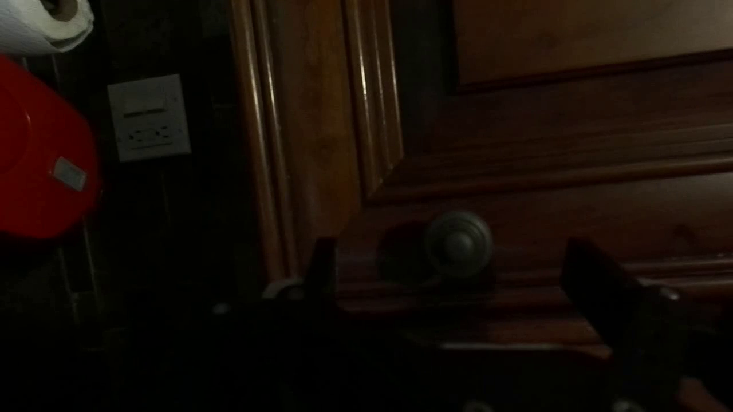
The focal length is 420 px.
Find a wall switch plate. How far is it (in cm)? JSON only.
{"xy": [146, 100], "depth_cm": 60.5}
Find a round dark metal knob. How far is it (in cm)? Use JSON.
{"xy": [459, 242], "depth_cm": 16.4}
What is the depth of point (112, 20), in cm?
60.6
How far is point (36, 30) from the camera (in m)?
0.346
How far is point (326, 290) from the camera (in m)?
0.127
